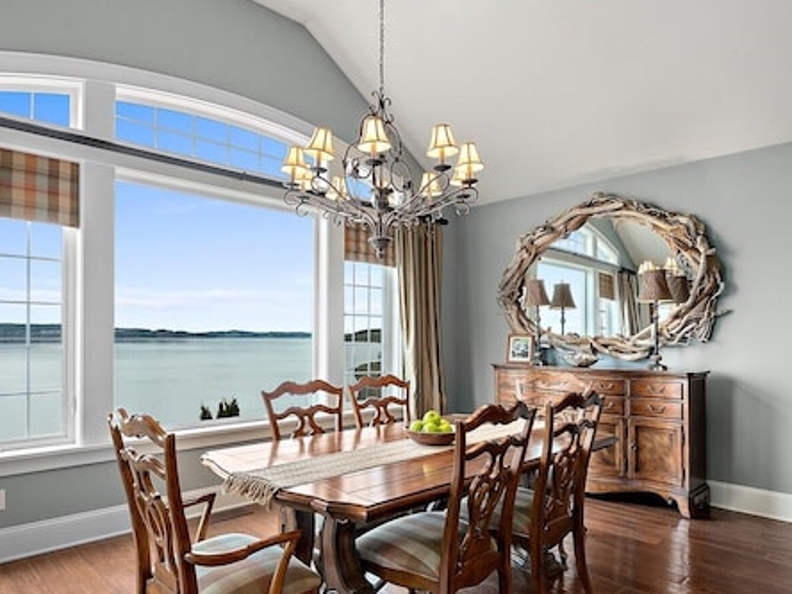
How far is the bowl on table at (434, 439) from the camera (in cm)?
277.5
